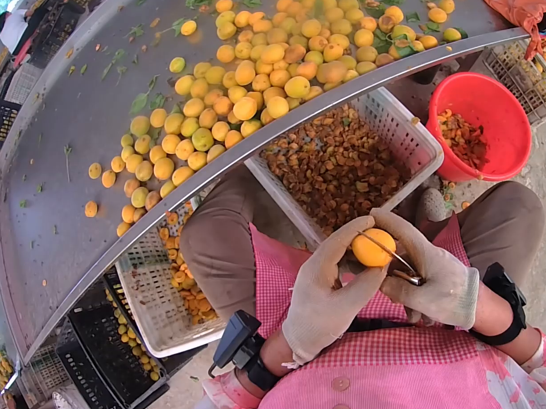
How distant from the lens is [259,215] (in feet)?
2.892

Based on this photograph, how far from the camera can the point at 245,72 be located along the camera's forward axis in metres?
0.448

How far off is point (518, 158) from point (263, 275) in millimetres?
687

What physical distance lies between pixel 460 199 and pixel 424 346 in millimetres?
701

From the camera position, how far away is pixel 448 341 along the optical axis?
8.61 inches

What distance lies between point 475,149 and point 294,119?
66.4cm

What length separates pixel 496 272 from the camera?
0.235m

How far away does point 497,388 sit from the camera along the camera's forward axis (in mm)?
143

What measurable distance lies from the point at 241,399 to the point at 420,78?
1.036 meters

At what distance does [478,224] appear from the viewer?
1.223ft

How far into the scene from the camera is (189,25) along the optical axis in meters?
0.552

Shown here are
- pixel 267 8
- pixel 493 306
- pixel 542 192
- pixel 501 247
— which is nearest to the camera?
pixel 493 306

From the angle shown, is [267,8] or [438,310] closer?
[438,310]

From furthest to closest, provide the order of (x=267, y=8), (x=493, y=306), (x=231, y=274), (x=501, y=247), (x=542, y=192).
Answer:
1. (x=542, y=192)
2. (x=267, y=8)
3. (x=231, y=274)
4. (x=501, y=247)
5. (x=493, y=306)

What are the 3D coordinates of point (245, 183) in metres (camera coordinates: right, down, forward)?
(-0.072, -0.054, 0.698)

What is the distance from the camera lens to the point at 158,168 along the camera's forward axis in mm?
500

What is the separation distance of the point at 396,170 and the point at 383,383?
2.153 ft

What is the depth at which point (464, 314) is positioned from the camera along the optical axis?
18.6cm

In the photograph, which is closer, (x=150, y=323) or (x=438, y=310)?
(x=438, y=310)

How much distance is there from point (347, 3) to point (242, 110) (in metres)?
0.320

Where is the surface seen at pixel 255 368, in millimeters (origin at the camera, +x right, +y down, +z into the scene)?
(-26, 166, 248)

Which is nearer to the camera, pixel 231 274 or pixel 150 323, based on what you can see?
pixel 231 274

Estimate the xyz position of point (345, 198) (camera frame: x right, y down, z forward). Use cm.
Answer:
(20.2, -1.8, 75.3)
